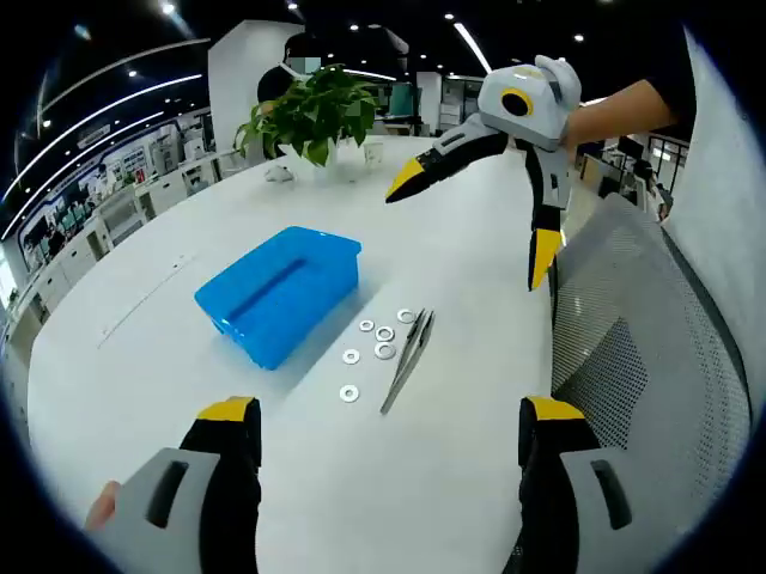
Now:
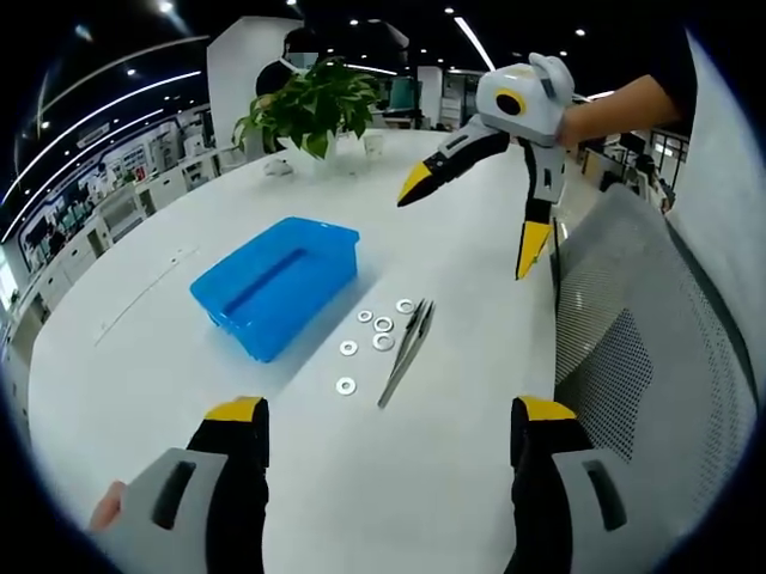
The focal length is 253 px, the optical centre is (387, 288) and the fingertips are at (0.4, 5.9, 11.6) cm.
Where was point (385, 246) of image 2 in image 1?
[386, 257]
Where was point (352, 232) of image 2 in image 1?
[354, 243]
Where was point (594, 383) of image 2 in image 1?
[589, 390]
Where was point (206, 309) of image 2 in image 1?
[210, 316]
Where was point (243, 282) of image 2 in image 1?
[246, 290]
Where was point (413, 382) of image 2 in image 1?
[414, 390]
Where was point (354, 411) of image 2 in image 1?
[357, 418]
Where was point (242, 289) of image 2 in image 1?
[245, 297]
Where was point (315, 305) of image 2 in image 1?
[317, 314]
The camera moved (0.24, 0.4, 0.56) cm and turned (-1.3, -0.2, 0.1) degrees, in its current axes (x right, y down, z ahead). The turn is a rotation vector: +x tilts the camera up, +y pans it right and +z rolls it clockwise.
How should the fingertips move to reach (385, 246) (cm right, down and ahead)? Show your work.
Match in image 1: (386, 257)
Lens distortion: small
With the camera's turn undone = (386, 257) rotated by (1.3, 0.2, -0.1) degrees = (387, 251)
Shift in y = 251 − 246 = 5 px, too small to triangulate
Depth ≈ 34.6 cm
Right of the camera = (x − centre x) × depth ÷ focal length = (385 − 387) × 34.6 ÷ 253 = -0.3 cm
Down from the camera = (y − centre y) × depth ÷ focal length = (246 − 288) × 34.6 ÷ 253 = -5.7 cm
Offset = (right, down, depth) − fingertips = (-0.3, -5.7, 34.6) − (0.4, 5.9, 11.6) = (-0.7, -11.6, 23.0) cm
Would the fingertips close on that exact spot? no
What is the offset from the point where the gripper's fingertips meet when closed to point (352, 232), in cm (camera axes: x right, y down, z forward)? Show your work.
Match in image 1: (354, 243)
Lens distortion: small
With the camera's turn undone = (354, 243) rotated by (1.3, 0.2, -0.1) degrees = (355, 237)
Shift in y = 237 − 232 = 5 px, too small to triangulate
Depth ≈ 27.3 cm
Right of the camera ≈ -3.9 cm
Down from the camera ≈ -6.2 cm
Offset = (right, down, depth) − fingertips = (-3.9, -6.2, 27.3) − (0.4, 5.9, 11.6) = (-4.3, -12.1, 15.7) cm
Would the fingertips close on that exact spot? no
